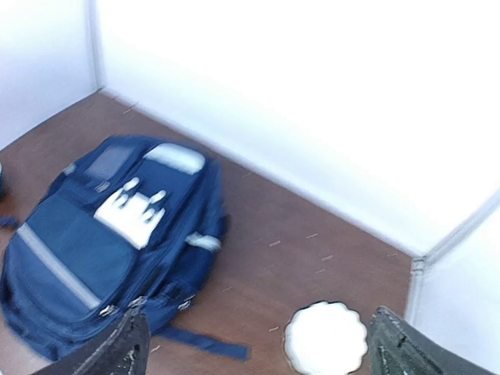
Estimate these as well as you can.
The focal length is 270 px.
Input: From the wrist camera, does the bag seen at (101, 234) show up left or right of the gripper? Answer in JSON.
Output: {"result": "left"}
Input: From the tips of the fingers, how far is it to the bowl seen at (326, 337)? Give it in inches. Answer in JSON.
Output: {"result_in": 14.0}
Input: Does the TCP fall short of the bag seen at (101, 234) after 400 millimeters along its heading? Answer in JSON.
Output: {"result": false}
